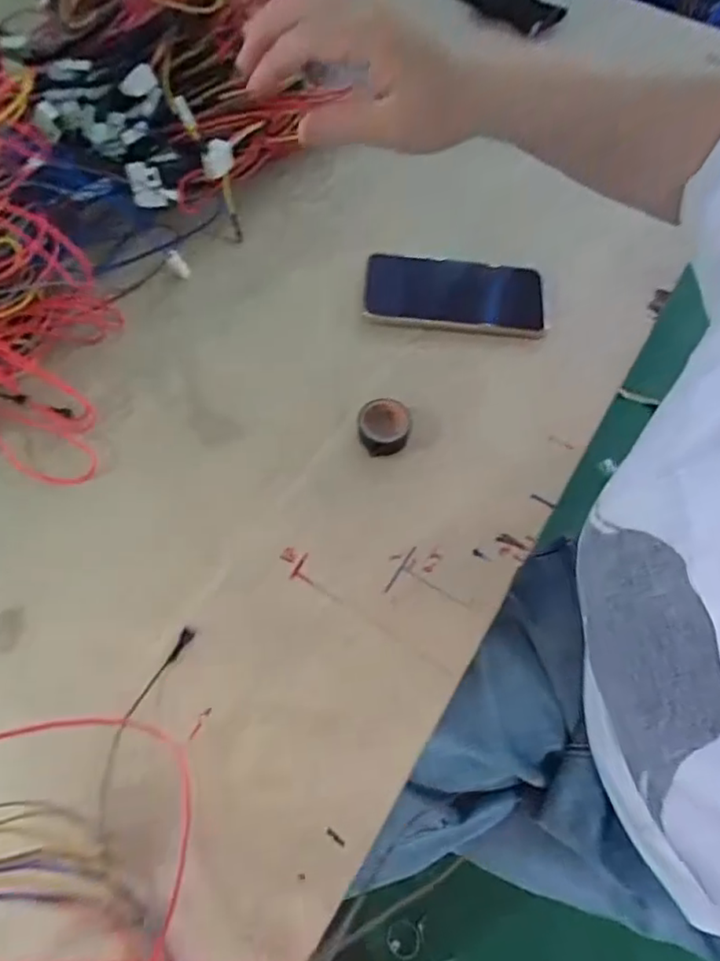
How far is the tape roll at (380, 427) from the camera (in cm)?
46.0
